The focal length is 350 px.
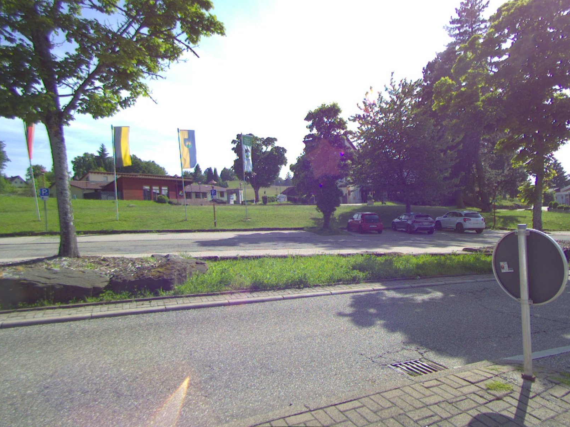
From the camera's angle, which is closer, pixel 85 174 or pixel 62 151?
pixel 62 151

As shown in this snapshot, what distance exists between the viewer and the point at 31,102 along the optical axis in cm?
634

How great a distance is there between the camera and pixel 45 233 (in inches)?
877

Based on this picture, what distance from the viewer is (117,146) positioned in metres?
26.9

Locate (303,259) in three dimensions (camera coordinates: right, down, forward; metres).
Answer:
(0.50, 1.16, 9.15)

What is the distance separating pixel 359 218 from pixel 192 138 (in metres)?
14.7

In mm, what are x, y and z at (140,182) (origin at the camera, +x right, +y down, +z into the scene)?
(-27842, -5850, 68818)

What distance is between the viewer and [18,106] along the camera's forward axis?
21.8ft

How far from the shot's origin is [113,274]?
19.8ft

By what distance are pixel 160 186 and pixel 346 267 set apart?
7103cm

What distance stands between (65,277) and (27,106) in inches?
116

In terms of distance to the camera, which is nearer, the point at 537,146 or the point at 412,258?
the point at 412,258

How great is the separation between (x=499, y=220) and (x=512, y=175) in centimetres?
768

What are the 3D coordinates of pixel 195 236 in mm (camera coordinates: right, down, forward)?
(-5147, 1299, 20441)

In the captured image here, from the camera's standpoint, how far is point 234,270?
764 cm

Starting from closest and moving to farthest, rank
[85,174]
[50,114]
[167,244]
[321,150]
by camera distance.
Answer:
[50,114], [167,244], [321,150], [85,174]

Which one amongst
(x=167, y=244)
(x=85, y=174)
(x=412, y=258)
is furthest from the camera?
(x=85, y=174)

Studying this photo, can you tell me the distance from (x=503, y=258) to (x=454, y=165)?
3632 cm

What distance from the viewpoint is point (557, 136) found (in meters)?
10.7

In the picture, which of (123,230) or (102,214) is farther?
(102,214)

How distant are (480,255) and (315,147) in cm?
1679

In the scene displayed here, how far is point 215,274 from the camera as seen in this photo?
6864 mm

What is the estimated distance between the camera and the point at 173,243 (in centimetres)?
1669
